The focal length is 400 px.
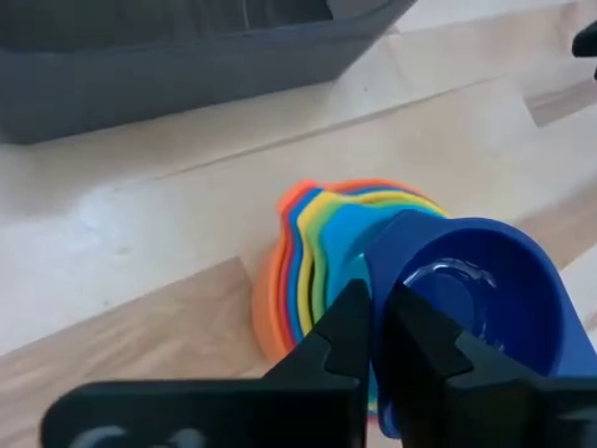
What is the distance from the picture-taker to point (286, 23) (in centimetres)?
20.8

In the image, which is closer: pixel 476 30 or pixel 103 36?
pixel 103 36

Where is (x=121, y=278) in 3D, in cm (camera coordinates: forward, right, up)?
(15.2, -6.4, -2.0)

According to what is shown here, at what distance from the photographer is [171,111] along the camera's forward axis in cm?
17.2

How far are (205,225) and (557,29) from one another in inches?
12.42

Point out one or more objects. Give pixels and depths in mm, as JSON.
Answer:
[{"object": "dark blue cup", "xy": [481, 310], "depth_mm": 120}]

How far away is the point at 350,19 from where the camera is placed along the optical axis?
159 mm

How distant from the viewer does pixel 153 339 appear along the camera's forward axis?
151 mm

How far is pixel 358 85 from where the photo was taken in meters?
0.212

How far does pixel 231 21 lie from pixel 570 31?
0.281 metres

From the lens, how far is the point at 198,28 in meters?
0.188

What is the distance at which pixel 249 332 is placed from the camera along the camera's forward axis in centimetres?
16.4

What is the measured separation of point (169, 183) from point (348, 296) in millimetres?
103

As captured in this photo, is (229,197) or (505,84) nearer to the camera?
(229,197)

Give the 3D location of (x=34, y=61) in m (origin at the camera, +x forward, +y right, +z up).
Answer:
(0.114, -0.070, 0.043)

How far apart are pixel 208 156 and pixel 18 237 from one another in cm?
7.2

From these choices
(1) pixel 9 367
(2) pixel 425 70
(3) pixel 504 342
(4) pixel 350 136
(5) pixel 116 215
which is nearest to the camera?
(3) pixel 504 342

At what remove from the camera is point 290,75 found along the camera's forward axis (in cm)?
18.7
